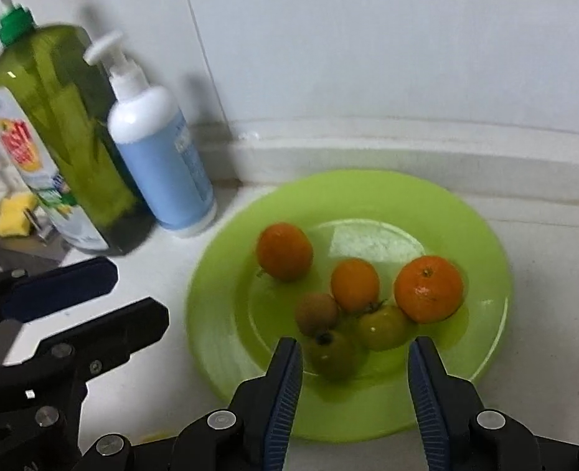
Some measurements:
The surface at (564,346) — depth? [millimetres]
190
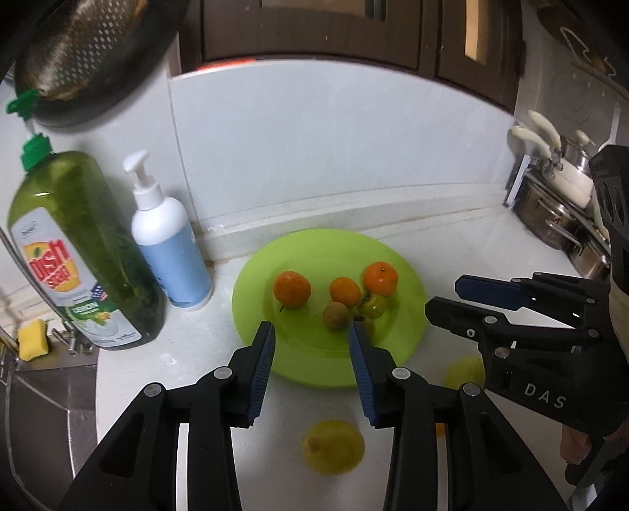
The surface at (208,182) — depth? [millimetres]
260
